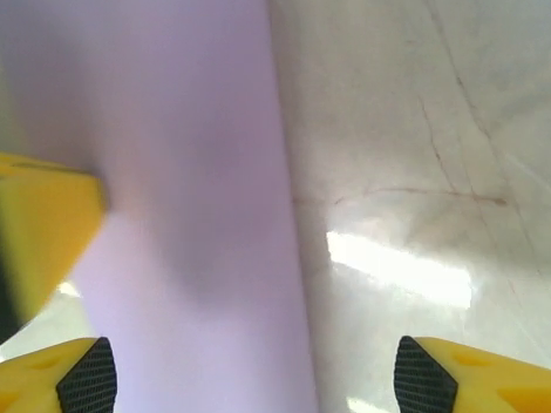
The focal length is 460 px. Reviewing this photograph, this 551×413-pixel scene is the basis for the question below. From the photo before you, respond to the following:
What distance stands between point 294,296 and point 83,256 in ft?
0.232

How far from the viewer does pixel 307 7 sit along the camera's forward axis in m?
0.098

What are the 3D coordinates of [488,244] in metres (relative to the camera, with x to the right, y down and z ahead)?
(0.049, 0.009, 0.110)

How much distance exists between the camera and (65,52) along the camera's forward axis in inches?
4.67

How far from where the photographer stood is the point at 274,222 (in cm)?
12.3

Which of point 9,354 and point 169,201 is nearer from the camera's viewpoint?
point 169,201

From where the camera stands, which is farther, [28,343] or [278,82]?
[28,343]

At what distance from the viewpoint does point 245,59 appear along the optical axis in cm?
10.6

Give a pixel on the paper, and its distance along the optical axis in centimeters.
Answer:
[172, 137], 12.0 centimeters

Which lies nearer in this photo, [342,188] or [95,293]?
[342,188]

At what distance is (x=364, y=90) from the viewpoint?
0.336ft

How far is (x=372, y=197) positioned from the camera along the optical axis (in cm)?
11.2

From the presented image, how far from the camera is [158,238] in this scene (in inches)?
5.35

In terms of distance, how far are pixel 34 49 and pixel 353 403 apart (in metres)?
0.137

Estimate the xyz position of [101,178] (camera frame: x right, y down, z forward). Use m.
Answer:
(-0.051, -0.008, 0.133)

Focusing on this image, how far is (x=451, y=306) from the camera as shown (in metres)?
0.119

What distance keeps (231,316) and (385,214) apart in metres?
0.058

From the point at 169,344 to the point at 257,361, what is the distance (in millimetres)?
31
